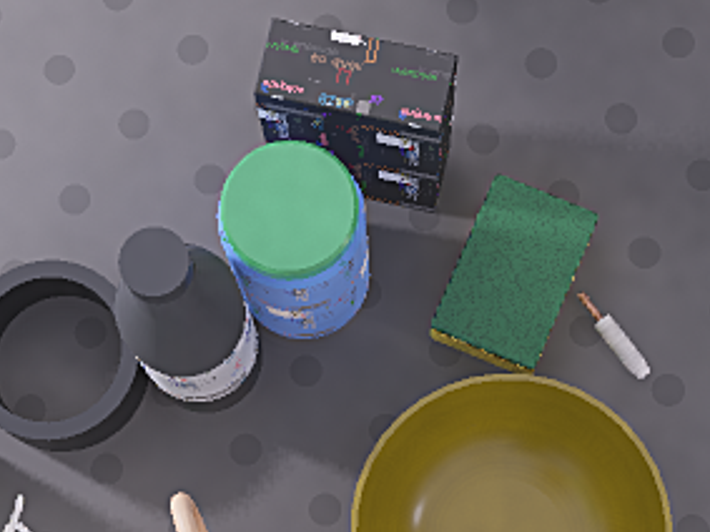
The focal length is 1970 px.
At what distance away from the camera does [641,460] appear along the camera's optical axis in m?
0.984

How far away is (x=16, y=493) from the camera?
103.6 centimetres

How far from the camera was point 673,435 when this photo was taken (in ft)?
3.398

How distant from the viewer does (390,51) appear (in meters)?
0.923

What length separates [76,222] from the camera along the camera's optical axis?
1.069 meters

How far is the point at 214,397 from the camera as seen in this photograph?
100.0cm

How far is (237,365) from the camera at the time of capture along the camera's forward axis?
964mm

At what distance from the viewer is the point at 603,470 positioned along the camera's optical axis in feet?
3.318

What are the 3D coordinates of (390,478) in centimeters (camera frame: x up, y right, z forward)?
(-10.8, 1.8, 100.5)

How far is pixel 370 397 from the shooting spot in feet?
3.424

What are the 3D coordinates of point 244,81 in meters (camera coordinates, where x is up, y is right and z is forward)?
(0.101, -0.061, 1.084)
